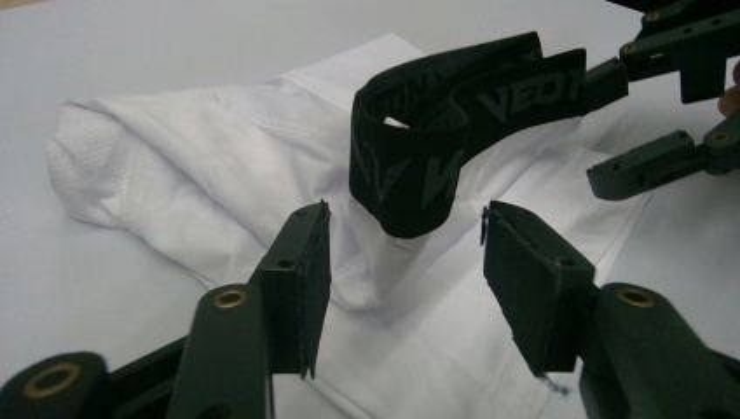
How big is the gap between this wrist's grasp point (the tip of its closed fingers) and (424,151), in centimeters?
2.8

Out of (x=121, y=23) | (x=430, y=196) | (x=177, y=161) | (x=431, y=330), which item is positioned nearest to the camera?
(x=430, y=196)

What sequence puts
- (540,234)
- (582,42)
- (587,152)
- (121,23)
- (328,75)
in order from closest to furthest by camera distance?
(540,234) < (587,152) < (328,75) < (121,23) < (582,42)

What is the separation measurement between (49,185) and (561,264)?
0.746ft

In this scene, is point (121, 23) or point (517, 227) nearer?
point (517, 227)

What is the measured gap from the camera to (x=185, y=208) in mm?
180

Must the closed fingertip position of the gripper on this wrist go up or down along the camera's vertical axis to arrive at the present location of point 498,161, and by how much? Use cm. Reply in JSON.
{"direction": "up", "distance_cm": 3.4}

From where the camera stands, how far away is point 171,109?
18.8 cm

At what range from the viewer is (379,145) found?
10.2 cm

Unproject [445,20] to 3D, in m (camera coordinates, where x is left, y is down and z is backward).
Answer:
(-0.068, -0.172, -0.342)

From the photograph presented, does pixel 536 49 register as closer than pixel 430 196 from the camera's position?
No

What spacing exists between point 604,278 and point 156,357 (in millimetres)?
179

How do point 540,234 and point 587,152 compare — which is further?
point 587,152

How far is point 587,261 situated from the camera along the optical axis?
7.0 cm

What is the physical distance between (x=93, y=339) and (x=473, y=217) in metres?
0.17

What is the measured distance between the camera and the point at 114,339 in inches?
5.54

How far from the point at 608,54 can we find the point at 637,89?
0.178 feet

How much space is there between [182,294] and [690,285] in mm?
225

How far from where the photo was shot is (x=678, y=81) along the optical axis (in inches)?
11.60

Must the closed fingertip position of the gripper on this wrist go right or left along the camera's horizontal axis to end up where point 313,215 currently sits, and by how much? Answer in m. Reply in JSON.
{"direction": "left", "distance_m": 0.024}

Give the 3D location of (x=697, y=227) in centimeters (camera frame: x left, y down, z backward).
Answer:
(-17.0, 1.0, -19.5)

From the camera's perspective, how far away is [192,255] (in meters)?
0.17

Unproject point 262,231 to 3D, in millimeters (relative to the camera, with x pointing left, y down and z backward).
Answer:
(48, 10, -167)

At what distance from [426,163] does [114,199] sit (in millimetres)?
147

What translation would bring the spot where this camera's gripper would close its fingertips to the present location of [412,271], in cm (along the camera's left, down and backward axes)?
(-0.9, 2.0, -5.5)

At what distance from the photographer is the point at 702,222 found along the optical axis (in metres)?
0.20

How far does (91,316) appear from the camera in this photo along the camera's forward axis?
0.15 m
